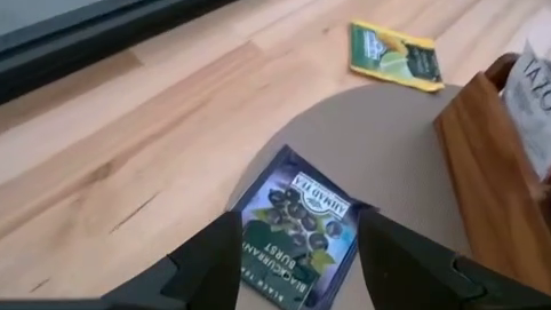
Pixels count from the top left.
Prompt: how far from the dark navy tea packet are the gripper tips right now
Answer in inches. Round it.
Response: roughly 3 inches

